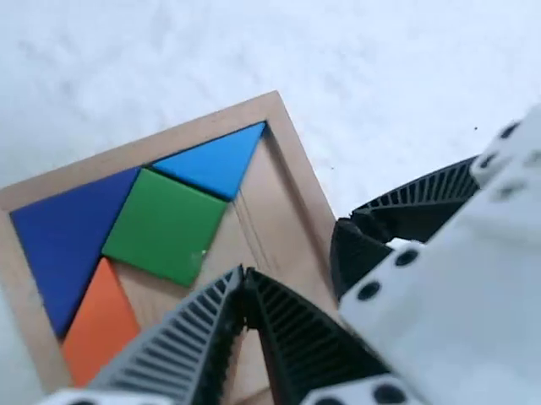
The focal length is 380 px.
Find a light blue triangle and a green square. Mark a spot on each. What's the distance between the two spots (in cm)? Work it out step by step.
Light blue triangle: pixel (215, 159), depth ~ 16.0 cm
Green square: pixel (165, 224), depth ~ 15.2 cm
Offset across the image ~ 3.3 cm
Depth offset = 16.0 - 15.2 = 0.8 cm
Distance = sqrt(offset across the image**2 + depth offset**2) = sqrt(3.3**2 + 0.8**2) = 3.4 cm
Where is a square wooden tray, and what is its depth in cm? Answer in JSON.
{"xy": [296, 159], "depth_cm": 17.1}
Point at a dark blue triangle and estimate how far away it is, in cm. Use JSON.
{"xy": [63, 236], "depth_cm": 15.0}
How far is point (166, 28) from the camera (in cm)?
17.2
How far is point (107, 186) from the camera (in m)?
0.154
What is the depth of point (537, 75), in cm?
19.4
